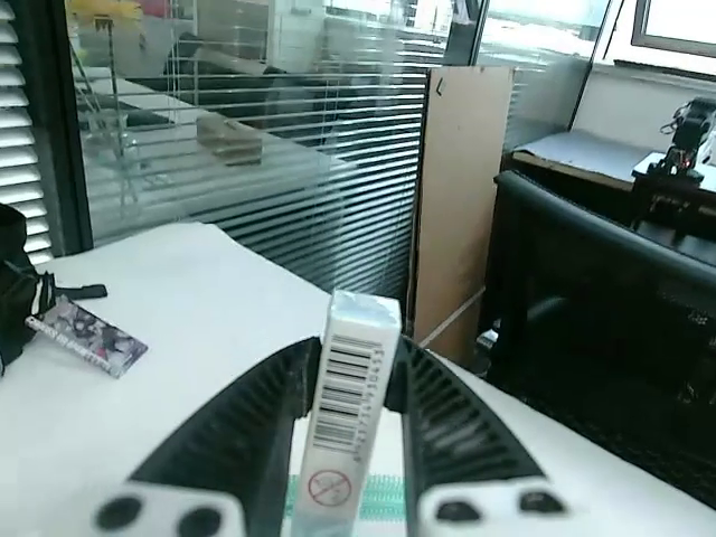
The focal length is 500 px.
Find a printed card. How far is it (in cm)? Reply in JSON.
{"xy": [87, 333], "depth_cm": 49.5}
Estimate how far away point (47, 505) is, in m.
0.362
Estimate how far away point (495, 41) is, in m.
1.256
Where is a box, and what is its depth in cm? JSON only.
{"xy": [352, 392], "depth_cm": 13.3}
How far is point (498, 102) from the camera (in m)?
1.327
